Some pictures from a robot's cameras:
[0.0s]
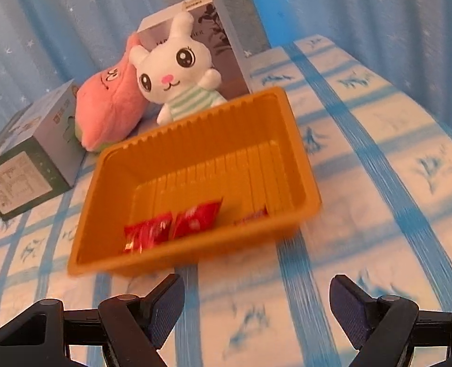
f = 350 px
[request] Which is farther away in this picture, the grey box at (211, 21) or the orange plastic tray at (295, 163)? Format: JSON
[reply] {"result": "grey box"}
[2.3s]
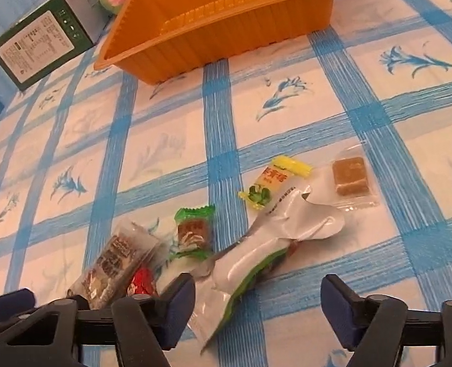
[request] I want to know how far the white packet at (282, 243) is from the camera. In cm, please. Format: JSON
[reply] {"result_cm": 18.8}
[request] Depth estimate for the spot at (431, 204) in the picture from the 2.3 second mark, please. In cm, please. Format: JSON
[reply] {"result_cm": 18.2}
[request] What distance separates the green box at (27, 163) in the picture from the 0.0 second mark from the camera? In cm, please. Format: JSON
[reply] {"result_cm": 56.1}
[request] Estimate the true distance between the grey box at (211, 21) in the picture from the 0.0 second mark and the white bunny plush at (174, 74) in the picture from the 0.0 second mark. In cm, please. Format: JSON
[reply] {"result_cm": 11.0}
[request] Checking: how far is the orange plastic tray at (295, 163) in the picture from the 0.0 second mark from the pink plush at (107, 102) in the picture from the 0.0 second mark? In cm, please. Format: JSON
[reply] {"result_cm": 39.4}
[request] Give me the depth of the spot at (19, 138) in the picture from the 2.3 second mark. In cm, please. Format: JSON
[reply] {"result_cm": 48.4}
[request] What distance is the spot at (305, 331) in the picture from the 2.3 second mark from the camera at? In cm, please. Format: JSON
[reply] {"result_cm": 17.3}
